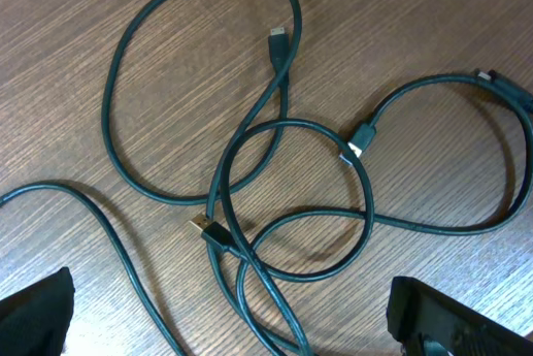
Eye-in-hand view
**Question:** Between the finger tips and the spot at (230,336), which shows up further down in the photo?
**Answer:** the spot at (230,336)

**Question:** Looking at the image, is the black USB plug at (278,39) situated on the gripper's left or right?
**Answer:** right

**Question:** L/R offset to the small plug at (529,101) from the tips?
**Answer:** 21.5 centimetres to the right

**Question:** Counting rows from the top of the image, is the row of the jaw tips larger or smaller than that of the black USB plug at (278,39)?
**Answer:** larger

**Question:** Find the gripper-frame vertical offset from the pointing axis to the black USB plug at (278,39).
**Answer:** 5.6 centimetres up

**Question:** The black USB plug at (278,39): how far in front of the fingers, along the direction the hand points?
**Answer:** around 19.9 centimetres

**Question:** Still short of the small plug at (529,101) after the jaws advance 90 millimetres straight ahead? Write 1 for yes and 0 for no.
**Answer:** 1

